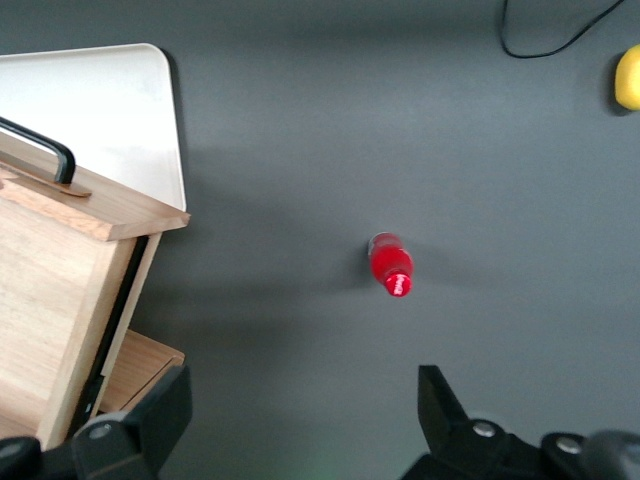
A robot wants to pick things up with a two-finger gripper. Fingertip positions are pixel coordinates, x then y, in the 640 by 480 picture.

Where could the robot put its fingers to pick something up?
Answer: [[373, 281], [414, 264]]

